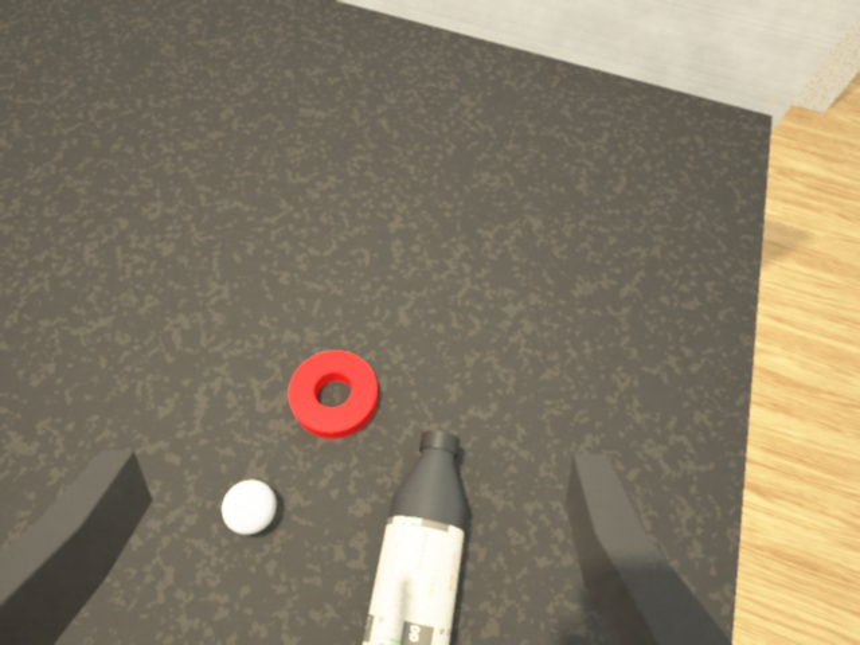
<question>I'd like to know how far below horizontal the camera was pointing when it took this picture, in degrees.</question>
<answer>roughly 61 degrees</answer>
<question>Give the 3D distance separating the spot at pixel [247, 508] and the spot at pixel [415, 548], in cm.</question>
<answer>roughly 12.4 cm</answer>
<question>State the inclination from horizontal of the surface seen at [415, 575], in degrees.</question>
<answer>roughly 3 degrees</answer>
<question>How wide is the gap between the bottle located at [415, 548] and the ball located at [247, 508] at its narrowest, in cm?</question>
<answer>roughly 8.5 cm</answer>
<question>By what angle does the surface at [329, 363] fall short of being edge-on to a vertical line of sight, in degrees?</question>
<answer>roughly 90 degrees</answer>
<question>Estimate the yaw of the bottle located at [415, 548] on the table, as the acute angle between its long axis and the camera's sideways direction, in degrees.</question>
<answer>roughly 80 degrees</answer>
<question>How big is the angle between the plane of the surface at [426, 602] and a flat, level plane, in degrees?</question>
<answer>roughly 18 degrees</answer>
